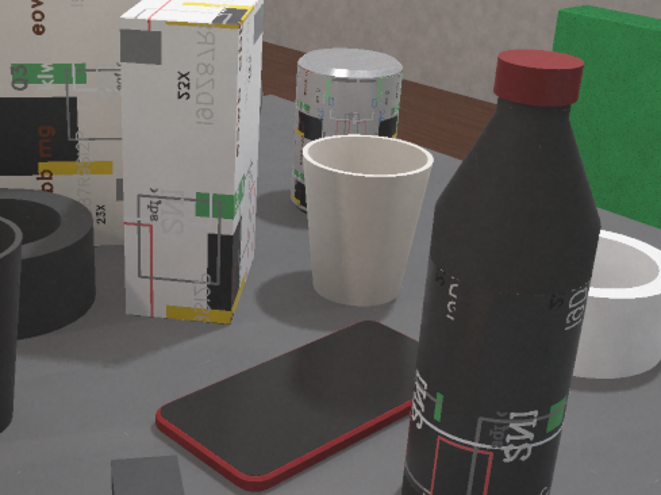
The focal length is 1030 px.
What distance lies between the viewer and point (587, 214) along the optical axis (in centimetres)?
37.9

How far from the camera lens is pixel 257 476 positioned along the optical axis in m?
0.44

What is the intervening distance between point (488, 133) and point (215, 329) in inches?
9.86

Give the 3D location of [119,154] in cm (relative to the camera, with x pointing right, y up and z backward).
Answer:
(-13.5, 5.9, -65.2)

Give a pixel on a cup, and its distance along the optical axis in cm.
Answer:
[362, 214], 58.7 cm

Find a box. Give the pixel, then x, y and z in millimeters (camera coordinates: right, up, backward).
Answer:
(189, 149), at (-75, 52, -546)

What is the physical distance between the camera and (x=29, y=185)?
64.7cm

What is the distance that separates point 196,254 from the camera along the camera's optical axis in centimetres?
57.0

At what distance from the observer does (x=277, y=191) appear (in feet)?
2.60

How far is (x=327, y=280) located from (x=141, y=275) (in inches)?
4.47

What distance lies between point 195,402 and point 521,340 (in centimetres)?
17.9

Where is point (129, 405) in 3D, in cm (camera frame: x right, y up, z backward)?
(-10.0, -7.8, -50.2)

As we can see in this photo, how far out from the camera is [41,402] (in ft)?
1.63

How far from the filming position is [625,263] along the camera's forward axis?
613 millimetres

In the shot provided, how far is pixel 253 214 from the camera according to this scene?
0.65 meters
